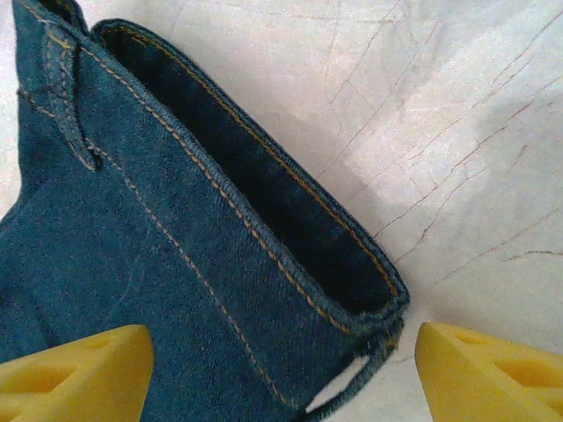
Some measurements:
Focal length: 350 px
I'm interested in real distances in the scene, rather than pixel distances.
The Euclidean distance from the spot at pixel (438, 311) to the spot at pixel (376, 152) measures 5.0 centimetres.
The Euclidean distance from the spot at pixel (284, 207) to the spot at pixel (478, 218) measures 5.8 centimetres.
The Euclidean distance from the spot at pixel (413, 234) to the spot at pixel (138, 407) measures 8.7 centimetres.
